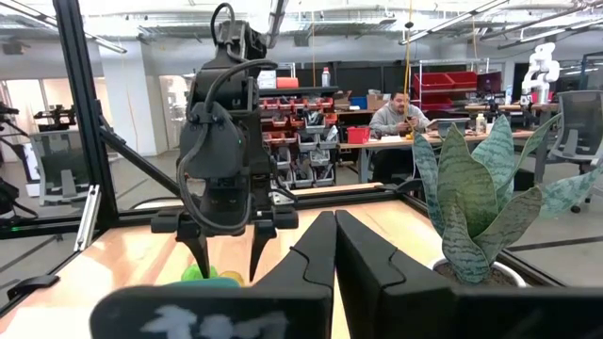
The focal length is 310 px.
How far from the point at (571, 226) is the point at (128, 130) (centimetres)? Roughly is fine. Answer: Approximately 604 centimetres.
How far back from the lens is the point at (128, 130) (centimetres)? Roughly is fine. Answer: 506 centimetres from the camera.
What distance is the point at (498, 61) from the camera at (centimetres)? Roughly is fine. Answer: Looks like 541 centimetres.
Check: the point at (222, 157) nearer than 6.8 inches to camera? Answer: No.
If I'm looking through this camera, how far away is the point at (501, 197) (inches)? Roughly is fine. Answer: Estimated at 12 inches.
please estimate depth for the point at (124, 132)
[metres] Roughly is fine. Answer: Close to 5.05 metres.
